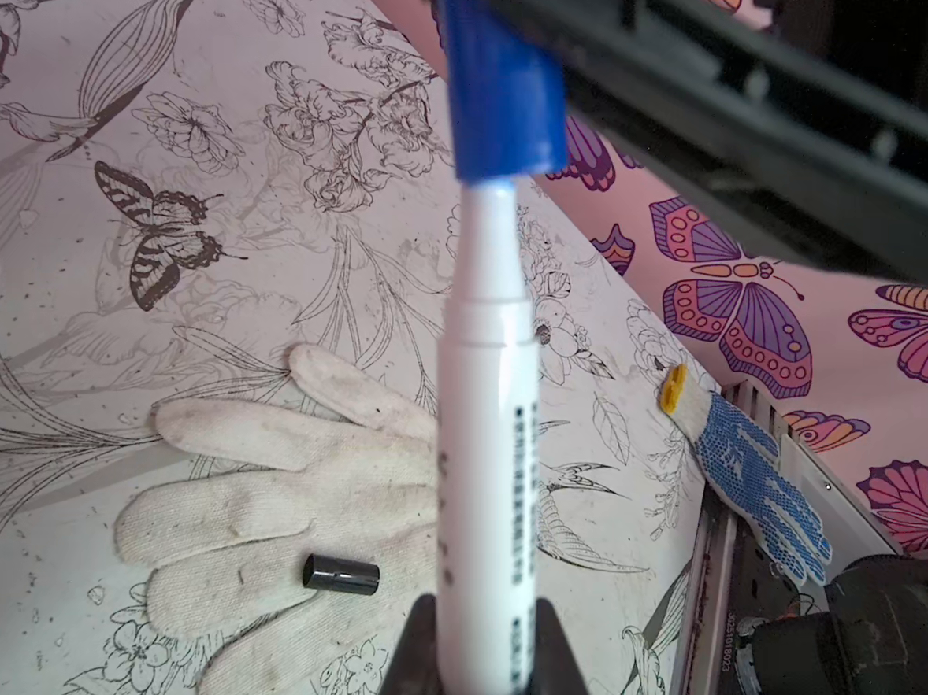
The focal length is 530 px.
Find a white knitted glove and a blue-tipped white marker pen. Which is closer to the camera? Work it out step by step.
White knitted glove: pixel (223, 536), depth ≈ 23.8 cm
Blue-tipped white marker pen: pixel (502, 76), depth ≈ 5.7 cm
Compare the depths: 5.7 < 23.8
Closer: blue-tipped white marker pen
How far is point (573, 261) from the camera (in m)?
0.54
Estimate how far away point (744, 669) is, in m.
0.36
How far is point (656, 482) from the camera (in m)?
0.44
